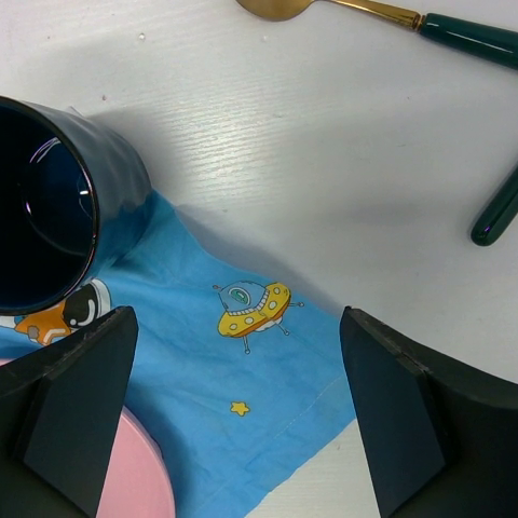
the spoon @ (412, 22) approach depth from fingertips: 14.5 centimeters.
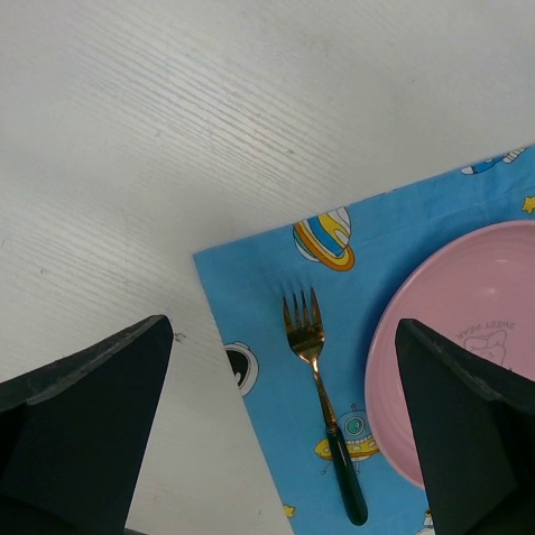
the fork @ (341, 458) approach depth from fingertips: 1.3 centimeters.
